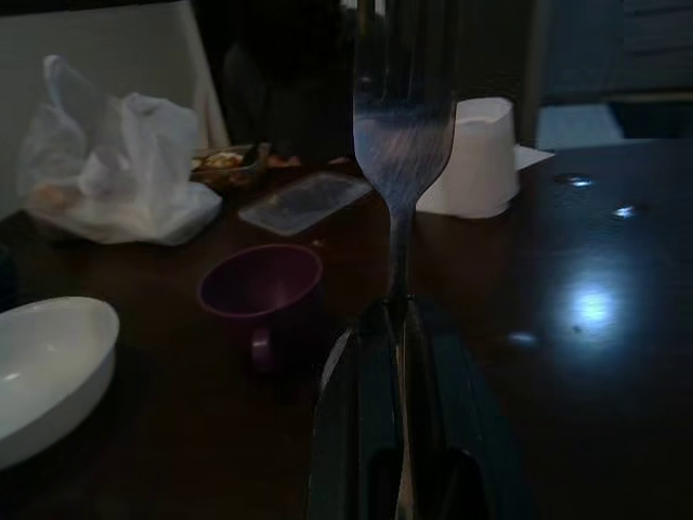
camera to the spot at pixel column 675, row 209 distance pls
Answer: 45.6 centimetres
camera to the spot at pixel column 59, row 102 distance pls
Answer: 56.8 centimetres
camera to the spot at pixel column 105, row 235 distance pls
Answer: 54.3 centimetres
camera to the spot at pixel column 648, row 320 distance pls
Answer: 32.6 centimetres
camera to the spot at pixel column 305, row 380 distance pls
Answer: 32.0 centimetres
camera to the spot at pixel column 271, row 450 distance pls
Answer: 27.5 centimetres
